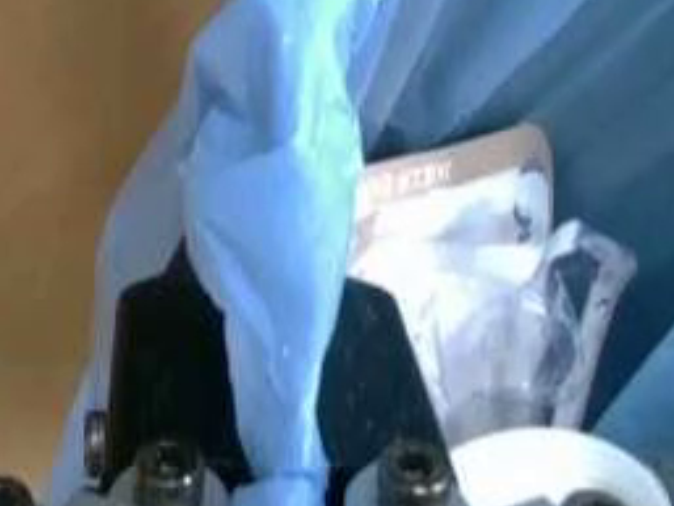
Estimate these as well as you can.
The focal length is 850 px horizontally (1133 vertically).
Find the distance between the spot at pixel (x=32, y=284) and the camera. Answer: 82.5 cm
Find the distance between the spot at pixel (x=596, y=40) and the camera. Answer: 22.5 cm
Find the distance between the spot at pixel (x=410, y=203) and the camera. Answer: 21.8 cm
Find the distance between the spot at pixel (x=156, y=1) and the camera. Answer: 101.1 cm
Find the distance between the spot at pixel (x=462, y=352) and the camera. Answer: 22.5 cm
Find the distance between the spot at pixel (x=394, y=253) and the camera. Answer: 21.5 cm
